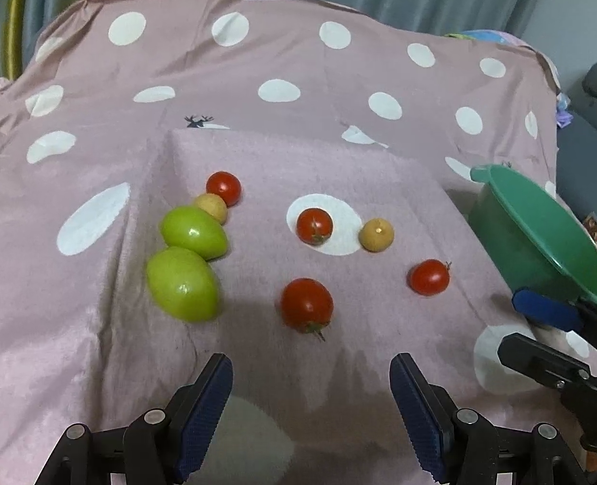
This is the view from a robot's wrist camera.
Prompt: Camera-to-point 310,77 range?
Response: Looks like 18.4in.

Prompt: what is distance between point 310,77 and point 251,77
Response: Close to 4.0in.

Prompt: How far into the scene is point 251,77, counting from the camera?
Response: Looks like 17.6in.

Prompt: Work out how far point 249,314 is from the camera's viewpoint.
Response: About 6.7in.

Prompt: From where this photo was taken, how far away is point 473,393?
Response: 5.9in.

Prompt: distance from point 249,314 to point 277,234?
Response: 3.0in

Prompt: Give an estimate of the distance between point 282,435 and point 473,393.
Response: 5.1in

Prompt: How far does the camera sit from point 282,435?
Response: Around 4.7in.

